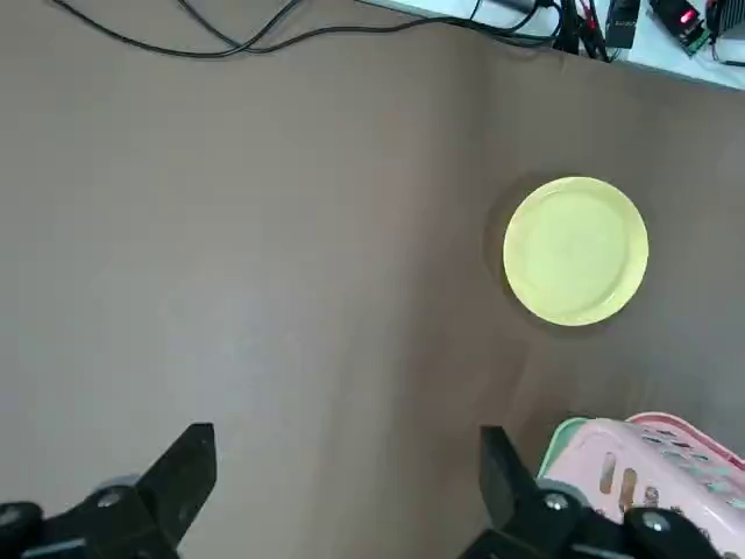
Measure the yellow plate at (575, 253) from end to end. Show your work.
Actual size: about 18.6 cm
Edges: (575, 177), (575, 325)
Size in pixels = 325 - 177 = 148 px
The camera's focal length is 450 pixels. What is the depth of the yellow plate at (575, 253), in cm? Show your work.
Depth = focal length * actual size / size in pixels = 450 * 18.6 / 148 = 56.6 cm
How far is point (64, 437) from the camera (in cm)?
56.8
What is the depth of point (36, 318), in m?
0.558
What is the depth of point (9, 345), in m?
0.559
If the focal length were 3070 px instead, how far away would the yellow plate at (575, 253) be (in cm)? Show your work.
Depth = focal length * actual size / size in pixels = 3070 * 18.6 / 148 = 385.8 cm
